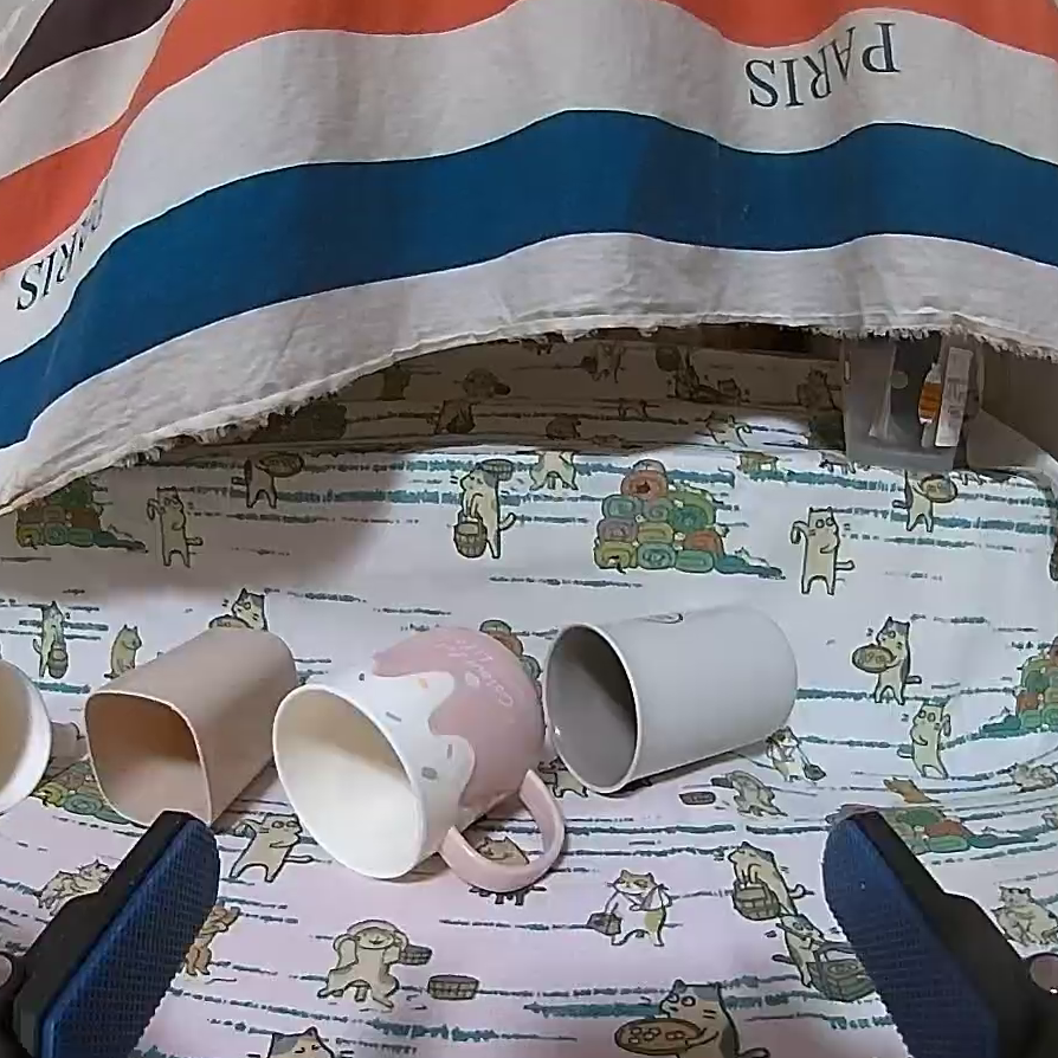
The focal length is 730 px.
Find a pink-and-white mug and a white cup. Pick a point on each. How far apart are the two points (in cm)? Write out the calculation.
Pink-and-white mug: at (402, 749), depth ≈ 24.2 cm
White cup: at (665, 691), depth ≈ 31.1 cm
Difference across the image ≈ 10.3 cm
Depth difference = 31.1 − 24.2 = 6.9 cm
Straight-line distance = √(difference across the image² + depth difference²) = √(10.3² + 6.9²) = 12.4 cm
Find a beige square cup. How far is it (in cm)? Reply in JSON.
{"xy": [146, 760], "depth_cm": 32.2}
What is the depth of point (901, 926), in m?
0.080
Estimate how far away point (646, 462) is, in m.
0.390
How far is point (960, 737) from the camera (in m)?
0.389
